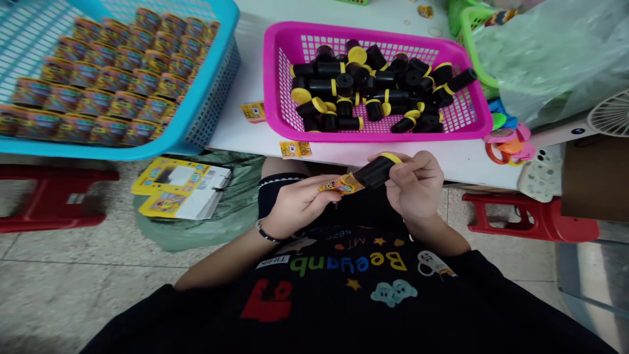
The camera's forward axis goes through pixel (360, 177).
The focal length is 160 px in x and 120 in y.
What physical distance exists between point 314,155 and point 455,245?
0.316 meters

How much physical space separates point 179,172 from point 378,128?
0.835 m

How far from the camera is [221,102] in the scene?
0.263m

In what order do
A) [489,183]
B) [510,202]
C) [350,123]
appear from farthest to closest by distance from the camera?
[510,202]
[489,183]
[350,123]

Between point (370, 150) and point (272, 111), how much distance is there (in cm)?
17.7

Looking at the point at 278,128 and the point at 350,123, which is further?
the point at 350,123

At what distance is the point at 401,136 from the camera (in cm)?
22.0

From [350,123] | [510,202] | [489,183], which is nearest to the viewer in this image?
[350,123]

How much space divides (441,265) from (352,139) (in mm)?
243

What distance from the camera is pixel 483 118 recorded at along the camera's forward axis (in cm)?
26.5

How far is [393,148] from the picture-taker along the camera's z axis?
31.5 centimetres

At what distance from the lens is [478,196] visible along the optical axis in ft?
3.611

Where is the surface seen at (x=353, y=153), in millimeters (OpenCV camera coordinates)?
(-13, -61, 301)

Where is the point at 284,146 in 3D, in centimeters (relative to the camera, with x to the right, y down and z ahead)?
(-13.7, -7.4, 28.2)

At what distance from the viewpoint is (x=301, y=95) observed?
0.819 feet

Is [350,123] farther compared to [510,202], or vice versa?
[510,202]

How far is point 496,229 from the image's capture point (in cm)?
98.8

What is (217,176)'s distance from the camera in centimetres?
65.2

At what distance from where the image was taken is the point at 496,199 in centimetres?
101.0

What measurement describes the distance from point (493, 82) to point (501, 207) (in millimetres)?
1476

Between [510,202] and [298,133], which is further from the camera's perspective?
[510,202]

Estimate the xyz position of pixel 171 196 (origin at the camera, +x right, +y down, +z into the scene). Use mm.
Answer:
(-722, 98, 598)

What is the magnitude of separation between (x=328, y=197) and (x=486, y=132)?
28.5 centimetres
